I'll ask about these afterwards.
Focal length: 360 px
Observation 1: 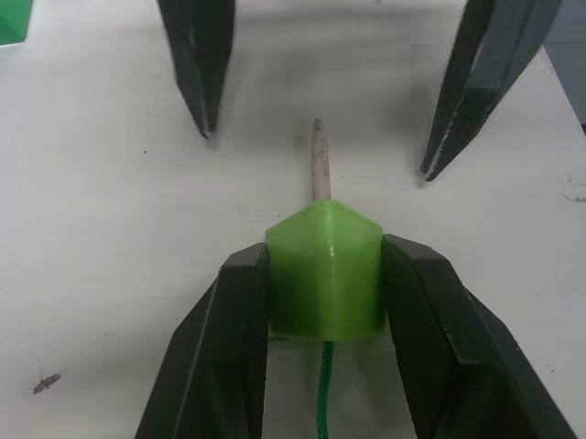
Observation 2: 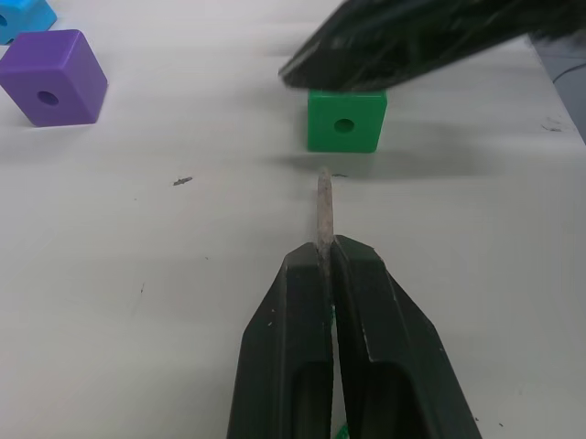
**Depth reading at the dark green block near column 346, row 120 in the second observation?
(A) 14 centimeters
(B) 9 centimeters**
A

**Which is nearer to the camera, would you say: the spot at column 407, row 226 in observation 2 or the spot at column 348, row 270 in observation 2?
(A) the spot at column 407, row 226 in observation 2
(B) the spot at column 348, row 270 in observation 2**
B

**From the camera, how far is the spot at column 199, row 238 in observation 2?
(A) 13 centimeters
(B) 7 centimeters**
A

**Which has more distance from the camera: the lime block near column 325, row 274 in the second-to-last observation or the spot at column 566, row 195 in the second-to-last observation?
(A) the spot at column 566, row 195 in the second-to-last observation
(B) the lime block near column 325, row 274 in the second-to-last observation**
A

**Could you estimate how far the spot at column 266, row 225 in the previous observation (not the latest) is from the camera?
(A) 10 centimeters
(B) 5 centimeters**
A

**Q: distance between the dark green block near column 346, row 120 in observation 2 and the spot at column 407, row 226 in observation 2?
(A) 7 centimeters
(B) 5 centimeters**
B

